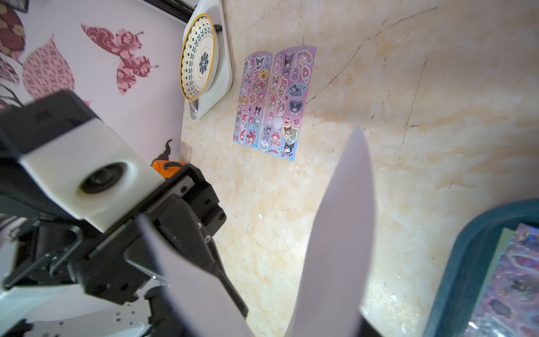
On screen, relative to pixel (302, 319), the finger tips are higher.
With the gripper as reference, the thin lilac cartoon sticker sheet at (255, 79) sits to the left.
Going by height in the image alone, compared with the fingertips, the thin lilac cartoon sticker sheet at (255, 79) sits higher.
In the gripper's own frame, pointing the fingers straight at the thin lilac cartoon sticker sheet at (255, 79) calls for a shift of 18 millimetres to the left and 58 millimetres up.
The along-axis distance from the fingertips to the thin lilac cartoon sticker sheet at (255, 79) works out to 347 millimetres.
